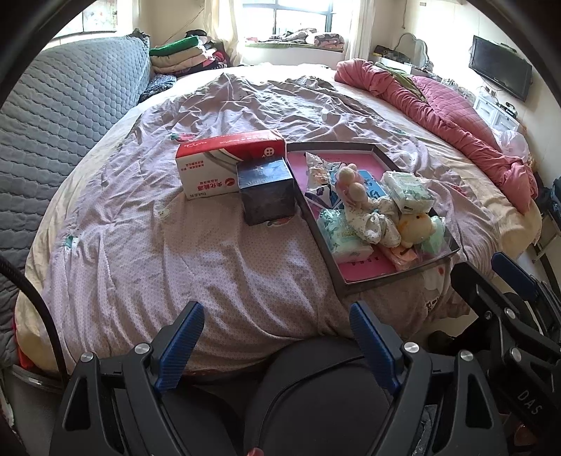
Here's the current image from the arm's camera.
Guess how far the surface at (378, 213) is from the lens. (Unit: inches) 9.8
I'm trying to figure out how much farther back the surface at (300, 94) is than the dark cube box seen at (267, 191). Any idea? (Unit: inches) 16.5
